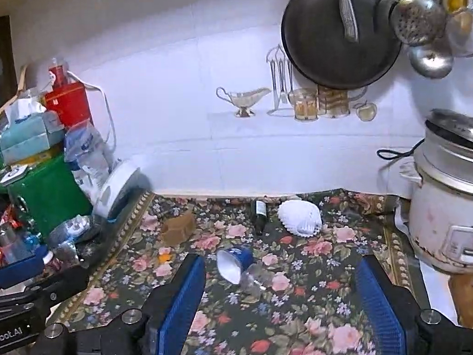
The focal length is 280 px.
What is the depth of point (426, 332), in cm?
6.5
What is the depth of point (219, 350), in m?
0.39
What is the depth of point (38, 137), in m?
0.54
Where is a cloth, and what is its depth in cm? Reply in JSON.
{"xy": [287, 327], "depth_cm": 42.2}
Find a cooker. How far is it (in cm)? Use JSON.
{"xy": [467, 207], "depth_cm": 38.3}
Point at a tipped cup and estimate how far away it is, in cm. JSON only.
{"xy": [234, 263], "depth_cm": 52.1}
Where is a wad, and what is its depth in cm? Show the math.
Location: (299, 218)
Edges: (277, 209), (322, 225)
Apparent size = sqrt((322 - 277)^2 + (225 - 209)^2) = 48 px
Actual size: about 10.7 cm
Depth = focal length * actual size / apparent size = 280 * 10.7 / 48 = 62.4 cm
